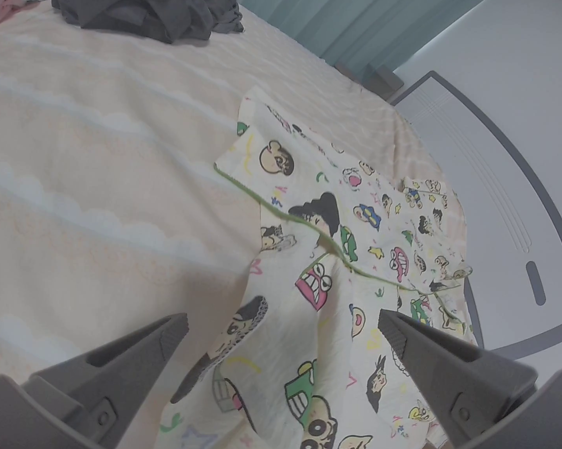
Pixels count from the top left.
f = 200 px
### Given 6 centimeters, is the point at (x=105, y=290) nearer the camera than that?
nope

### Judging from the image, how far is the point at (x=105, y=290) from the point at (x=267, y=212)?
roughly 12.8 centimeters

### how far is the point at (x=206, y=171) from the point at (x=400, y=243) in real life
roughly 27.7 centimeters

